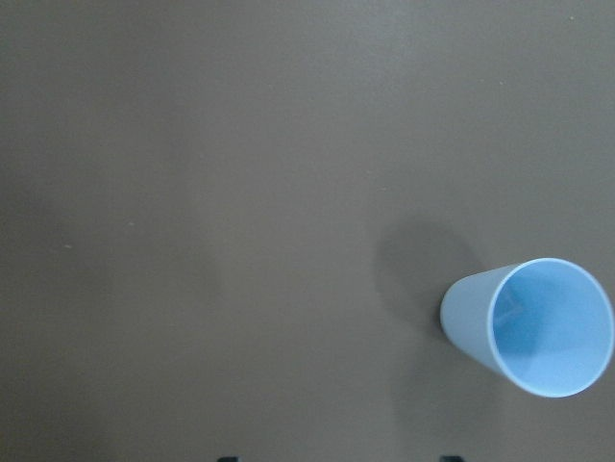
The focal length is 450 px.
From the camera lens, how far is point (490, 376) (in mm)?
323

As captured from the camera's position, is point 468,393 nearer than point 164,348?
No

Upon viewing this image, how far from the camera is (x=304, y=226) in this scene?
0.31 m

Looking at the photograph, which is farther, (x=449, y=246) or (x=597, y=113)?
(x=597, y=113)

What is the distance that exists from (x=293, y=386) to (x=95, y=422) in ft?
0.42

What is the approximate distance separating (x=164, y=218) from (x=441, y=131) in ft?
0.69

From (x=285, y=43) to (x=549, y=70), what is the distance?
0.684ft

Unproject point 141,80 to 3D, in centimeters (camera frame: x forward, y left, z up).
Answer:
(30.4, 11.3, 10.4)

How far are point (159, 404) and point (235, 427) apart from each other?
0.169ft

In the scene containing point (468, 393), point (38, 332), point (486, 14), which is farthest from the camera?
point (486, 14)

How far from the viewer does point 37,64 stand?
0.967 feet

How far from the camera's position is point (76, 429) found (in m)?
0.28

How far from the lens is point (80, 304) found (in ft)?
0.94

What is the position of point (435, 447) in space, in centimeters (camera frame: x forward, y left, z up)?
(31.2, -8.9, -14.9)

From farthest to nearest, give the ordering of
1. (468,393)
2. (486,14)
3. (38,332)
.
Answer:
(486,14)
(468,393)
(38,332)

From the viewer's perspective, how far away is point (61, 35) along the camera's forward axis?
0.30 meters

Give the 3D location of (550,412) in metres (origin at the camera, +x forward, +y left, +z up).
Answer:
(0.327, -0.178, -0.131)

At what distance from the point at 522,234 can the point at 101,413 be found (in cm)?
31.8

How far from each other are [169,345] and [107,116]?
0.515 ft

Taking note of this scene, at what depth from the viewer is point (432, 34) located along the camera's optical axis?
0.34 metres

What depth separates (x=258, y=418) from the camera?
296mm

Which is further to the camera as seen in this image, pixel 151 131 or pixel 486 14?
pixel 486 14

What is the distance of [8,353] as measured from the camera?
278 mm
